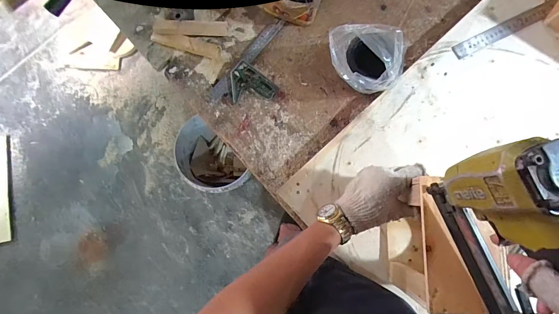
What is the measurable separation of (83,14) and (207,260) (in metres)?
1.223

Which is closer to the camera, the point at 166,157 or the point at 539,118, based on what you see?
the point at 539,118

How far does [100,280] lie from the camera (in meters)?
1.281

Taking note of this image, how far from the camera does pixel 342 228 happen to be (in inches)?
16.89

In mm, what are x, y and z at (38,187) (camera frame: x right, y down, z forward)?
(-1030, 130, 1273)

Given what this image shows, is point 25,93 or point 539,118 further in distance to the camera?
point 25,93

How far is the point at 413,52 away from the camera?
626 mm

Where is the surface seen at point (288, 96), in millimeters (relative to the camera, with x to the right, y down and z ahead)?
(19, -127, 620)

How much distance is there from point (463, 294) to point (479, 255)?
6.0 centimetres

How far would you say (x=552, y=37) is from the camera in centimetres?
58.1

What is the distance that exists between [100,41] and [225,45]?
3.323 feet

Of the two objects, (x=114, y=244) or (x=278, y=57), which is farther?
(x=114, y=244)

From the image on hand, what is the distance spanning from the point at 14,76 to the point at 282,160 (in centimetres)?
139.9

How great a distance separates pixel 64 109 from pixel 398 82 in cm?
140.2

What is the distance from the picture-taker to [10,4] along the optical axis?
1326mm

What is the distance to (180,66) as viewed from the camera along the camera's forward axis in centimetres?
63.2

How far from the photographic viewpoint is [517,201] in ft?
0.784

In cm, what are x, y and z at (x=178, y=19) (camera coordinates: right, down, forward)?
(-20.8, -28.4, 61.4)

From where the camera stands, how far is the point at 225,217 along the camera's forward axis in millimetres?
1321

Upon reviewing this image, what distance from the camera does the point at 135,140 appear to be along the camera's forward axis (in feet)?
4.403

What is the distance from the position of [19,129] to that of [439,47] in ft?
5.269
